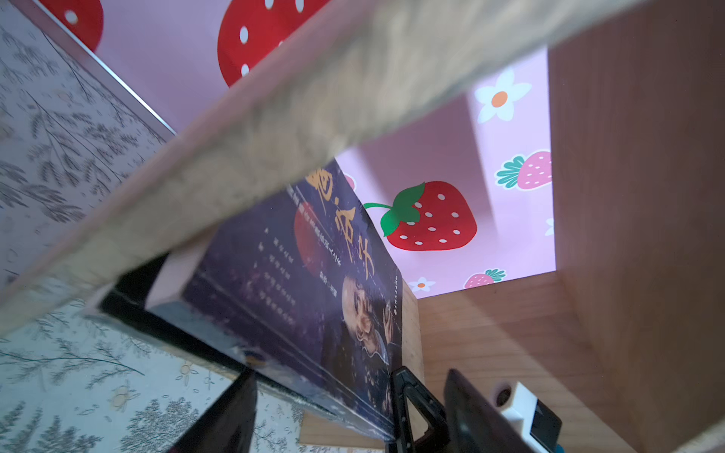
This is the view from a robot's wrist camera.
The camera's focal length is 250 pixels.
Which is farther from the spot the photo was taken from, pixel 244,413 or pixel 466,140? Answer: Pixel 466,140
For this photo, is pixel 363,215 or pixel 435,325 closer to the camera? Answer: Pixel 363,215
Is distance camera to pixel 147,360 smaller than 20 in? (yes/no) Answer: Yes
Say the depth of pixel 574,438. Answer: 10.2 in
how far is it pixel 435,325 to pixel 363,215 Answer: 10.4 in
Tell me the distance from the viewpoint to pixel 431,224. Answer: 19.3 in
Tell me the distance between pixel 431,224 and pixel 244,413. Answer: 18.0 in
